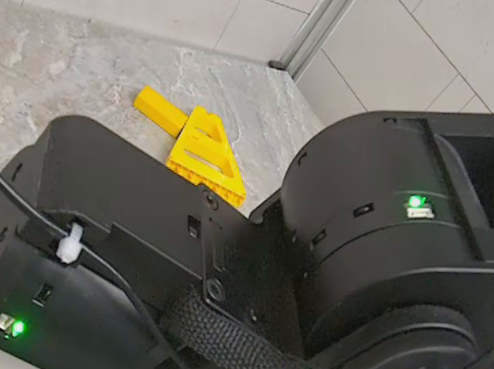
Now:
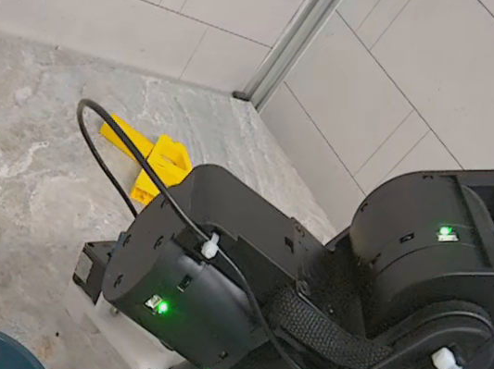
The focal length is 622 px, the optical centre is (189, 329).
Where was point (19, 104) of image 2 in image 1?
[52, 79]
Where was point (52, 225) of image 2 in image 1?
hidden
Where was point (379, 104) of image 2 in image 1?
[421, 69]
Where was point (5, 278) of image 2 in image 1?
hidden
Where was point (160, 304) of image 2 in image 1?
moved
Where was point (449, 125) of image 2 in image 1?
out of view
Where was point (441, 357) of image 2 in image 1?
moved
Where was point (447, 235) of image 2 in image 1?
moved
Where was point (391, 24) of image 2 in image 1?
out of view
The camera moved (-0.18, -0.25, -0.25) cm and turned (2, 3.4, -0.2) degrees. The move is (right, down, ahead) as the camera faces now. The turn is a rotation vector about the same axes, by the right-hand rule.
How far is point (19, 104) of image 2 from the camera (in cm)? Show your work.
Match in image 1: (52, 79)
Lens distortion: small, but non-square pixels can throw off triangulation
Estimated depth ≈ 60.6 cm
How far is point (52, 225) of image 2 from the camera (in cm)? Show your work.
Match in image 1: hidden, so can't triangulate
Estimated depth ≈ 53.5 cm
